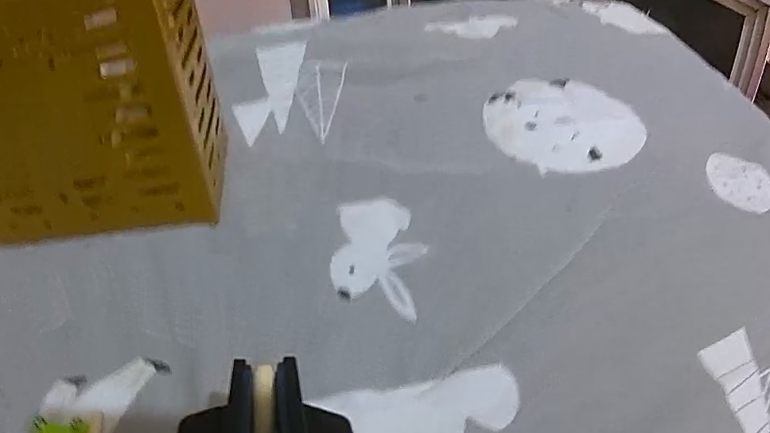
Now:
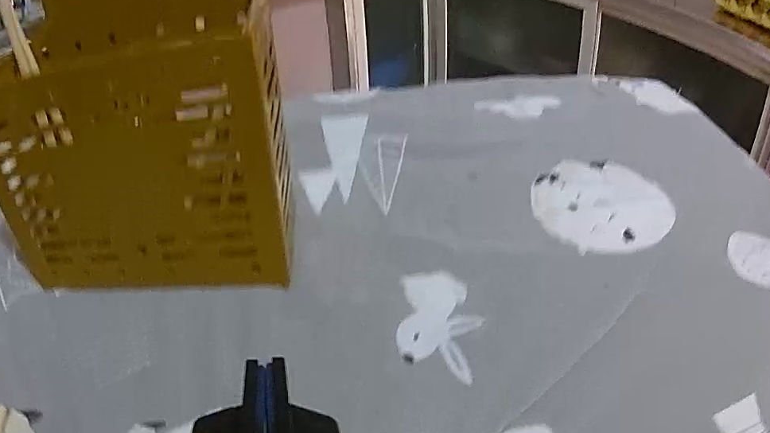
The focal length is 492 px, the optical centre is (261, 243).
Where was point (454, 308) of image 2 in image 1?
[395, 236]
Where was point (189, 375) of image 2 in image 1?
[112, 325]
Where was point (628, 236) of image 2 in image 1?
[593, 155]
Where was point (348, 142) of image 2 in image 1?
[285, 71]
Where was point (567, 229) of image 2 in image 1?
[524, 149]
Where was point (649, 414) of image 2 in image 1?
[624, 350]
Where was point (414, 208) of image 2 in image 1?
[354, 134]
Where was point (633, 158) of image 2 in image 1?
[598, 77]
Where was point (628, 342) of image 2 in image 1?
[597, 270]
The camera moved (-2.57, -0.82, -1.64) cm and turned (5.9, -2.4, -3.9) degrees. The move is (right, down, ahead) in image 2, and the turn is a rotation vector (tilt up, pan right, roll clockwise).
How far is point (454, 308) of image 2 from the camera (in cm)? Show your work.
Match in image 1: (395, 236)
Lens distortion: too large to triangulate
Depth by eye ≈ 22.1 cm
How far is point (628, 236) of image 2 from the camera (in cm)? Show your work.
Match in image 1: (593, 155)
Lens distortion: too large to triangulate
Depth by eye ≈ 23.3 cm
